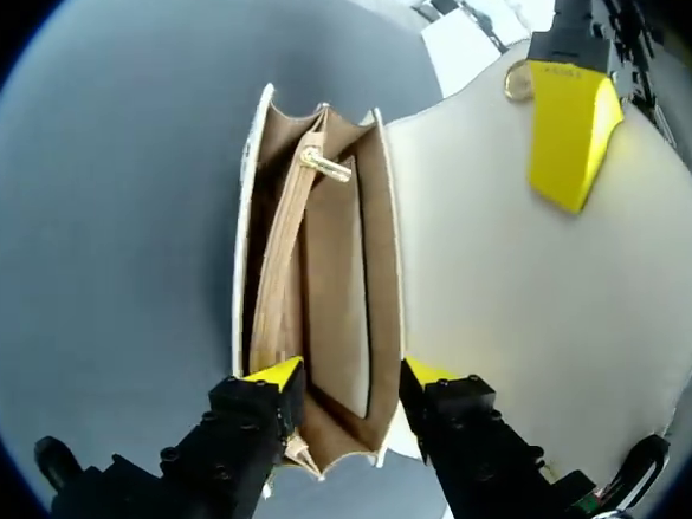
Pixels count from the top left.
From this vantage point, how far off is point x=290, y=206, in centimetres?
Looks like 9.8 cm.
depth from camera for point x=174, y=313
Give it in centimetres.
Point x=174, y=313 sits about 15.4 cm away.
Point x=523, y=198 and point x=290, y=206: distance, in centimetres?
It's about 8.8 cm.
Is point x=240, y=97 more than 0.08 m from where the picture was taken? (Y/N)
Y
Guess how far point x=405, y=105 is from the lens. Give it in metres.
0.335 m, roughly.
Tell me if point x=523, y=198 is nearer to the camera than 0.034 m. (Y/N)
N
